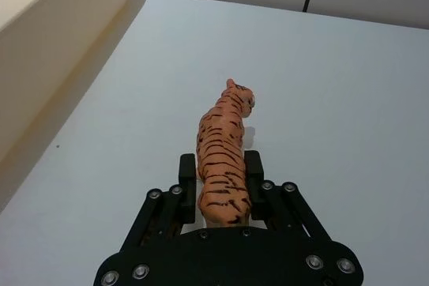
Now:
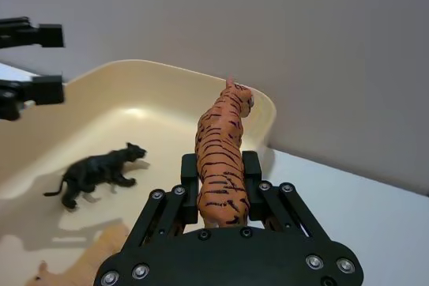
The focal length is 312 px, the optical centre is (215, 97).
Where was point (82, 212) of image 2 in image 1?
out of view
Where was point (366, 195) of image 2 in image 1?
[242, 16]
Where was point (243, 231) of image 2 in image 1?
on the gripper
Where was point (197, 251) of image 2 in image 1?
on the gripper
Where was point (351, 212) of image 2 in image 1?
[225, 31]
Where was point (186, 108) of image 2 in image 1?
out of view
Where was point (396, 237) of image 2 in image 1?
[268, 44]
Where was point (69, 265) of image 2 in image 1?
out of view
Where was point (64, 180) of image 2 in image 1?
out of view
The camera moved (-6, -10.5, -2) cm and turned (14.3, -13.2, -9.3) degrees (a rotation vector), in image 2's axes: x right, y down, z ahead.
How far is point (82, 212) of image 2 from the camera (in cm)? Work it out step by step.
Match in image 1: out of view, so can't triangulate
Estimated depth ≈ 31.5 cm
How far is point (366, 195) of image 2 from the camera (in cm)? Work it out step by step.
Match in image 1: (242, 16)
Lens distortion: small
Without the rotation = (242, 16) rotated by (-14.3, 13.2, 9.3) degrees = (322, 105)
Disparity in y = 105 − 195 = -90 px
Pixels from centre = 105 − 97 = 8 px
Depth = (focal length × move down − pixels from centre × move ahead) ÷ disparity = (312 × (-10.5) − 8 × (-2)) ÷ (-90) = (-3276 − (-16)) ÷ (-90) = -3260 ÷ (-90) = 36.2 cm
